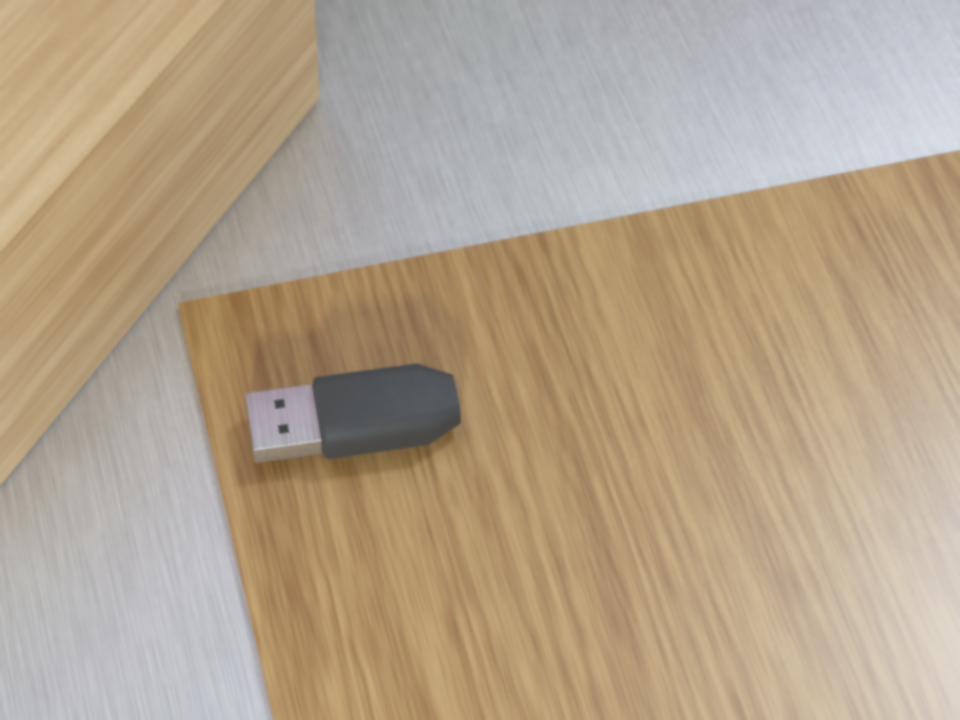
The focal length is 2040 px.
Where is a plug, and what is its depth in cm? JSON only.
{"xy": [354, 413], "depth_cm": 35.2}
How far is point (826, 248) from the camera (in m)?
0.387
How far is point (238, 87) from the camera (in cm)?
37.1
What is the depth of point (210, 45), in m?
0.354
